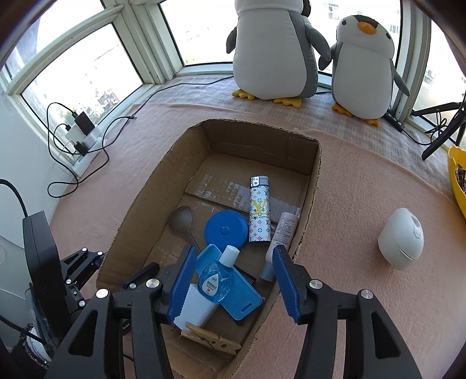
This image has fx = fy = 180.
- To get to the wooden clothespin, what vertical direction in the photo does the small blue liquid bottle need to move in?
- Down
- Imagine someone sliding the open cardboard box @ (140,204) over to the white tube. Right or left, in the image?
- Right
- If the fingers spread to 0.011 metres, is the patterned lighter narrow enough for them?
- No
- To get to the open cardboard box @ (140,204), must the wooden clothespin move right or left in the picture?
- Left
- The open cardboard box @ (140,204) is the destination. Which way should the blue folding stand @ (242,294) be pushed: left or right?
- Left
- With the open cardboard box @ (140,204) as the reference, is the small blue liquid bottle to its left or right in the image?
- Right
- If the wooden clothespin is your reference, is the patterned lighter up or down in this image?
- Up
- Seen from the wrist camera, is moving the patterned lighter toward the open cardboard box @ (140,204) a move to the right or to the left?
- Left
